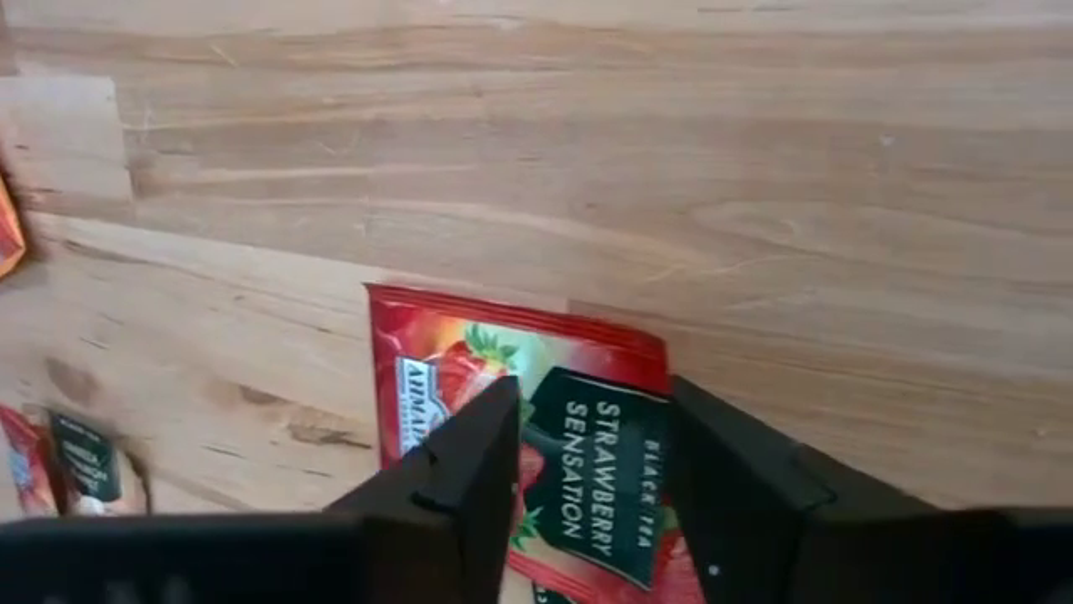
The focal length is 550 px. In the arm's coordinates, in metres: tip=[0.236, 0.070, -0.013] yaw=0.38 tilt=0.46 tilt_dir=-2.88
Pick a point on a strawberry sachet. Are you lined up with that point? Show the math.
Strawberry sachet: pixel (579, 440)
Going straight down, the gripper lands at: (599, 394)
Offset right in the image ≈ -0.002 m
Offset up in the image ≈ -0.007 m
Image right, in the arm's axes = (cos(yaw), sin(yaw)) = (cos(0.38), sin(0.38)) = (0.929, 0.371)
Image up, in the arm's axes = (-sin(yaw), cos(yaw)) = (-0.371, 0.929)
Move = offset right * image right + offset up * image up = -0.002 * (0.929, 0.371) + (-0.007) * (-0.371, 0.929) = (0.001, -0.007) m
Goal = tip + move = (0.236, 0.070) + (0.001, -0.007) = (0.237, 0.063) m
Length of the move = sqrt(0.001^2 + (-0.007)^2) = 0.007 m
Lined up (within 0.02 m)? 0.007 < 0.02, so yes
